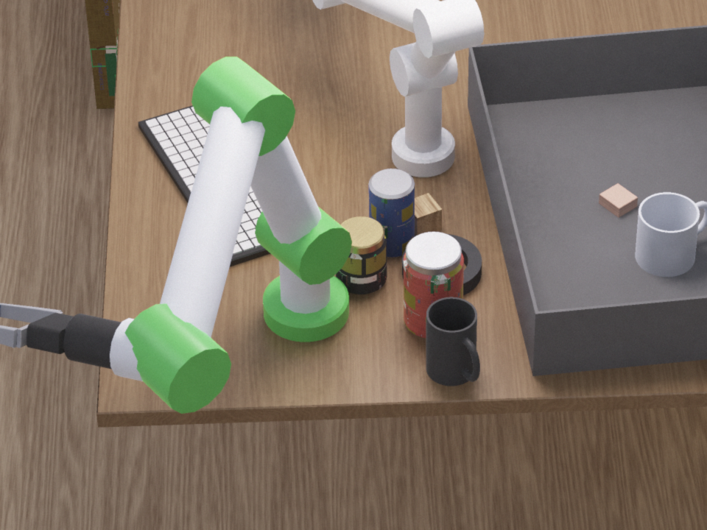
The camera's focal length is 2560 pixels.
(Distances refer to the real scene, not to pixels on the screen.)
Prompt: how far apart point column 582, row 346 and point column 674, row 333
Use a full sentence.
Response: The Euclidean distance from point column 582, row 346 to point column 674, row 333 measures 0.13 m.

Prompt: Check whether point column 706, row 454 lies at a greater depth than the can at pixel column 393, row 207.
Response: Yes.

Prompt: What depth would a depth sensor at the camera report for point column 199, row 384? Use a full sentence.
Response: The range from the camera to point column 199, row 384 is 3.06 m.

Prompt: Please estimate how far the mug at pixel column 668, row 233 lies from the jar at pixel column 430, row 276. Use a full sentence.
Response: Going straight from the mug at pixel column 668, row 233 to the jar at pixel column 430, row 276 covers 0.36 m.

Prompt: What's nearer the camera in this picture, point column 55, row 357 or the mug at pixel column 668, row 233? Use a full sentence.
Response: The nearer to the camera, of point column 55, row 357 and the mug at pixel column 668, row 233, is the mug at pixel column 668, row 233.

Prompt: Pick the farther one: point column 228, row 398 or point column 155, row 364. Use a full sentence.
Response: Of the pair point column 228, row 398 and point column 155, row 364, the one farther out is point column 228, row 398.

